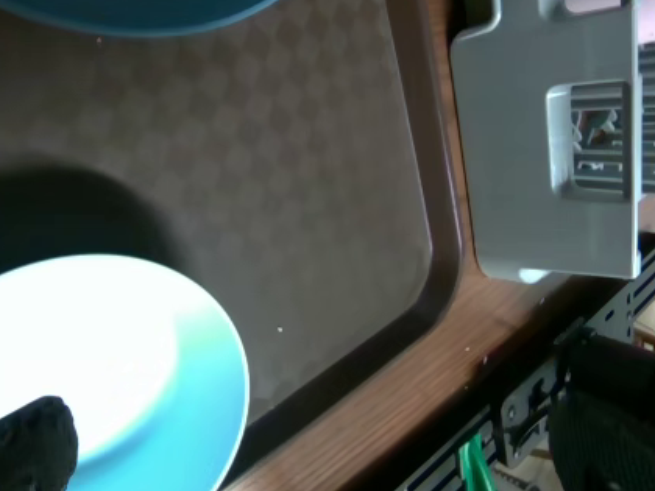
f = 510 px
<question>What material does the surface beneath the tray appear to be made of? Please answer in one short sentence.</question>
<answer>The surface beneath the tray appears to be made of wood.</answer>
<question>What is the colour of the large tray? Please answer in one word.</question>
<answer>Brown</answer>
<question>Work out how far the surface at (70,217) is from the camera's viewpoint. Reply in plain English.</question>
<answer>I'd estimate 189 mm.</answer>
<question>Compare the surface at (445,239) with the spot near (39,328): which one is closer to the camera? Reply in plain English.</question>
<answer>The spot near (39,328), it seems.</answer>
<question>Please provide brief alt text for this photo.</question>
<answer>Overhead view of round blue dishware and a tray</answer>
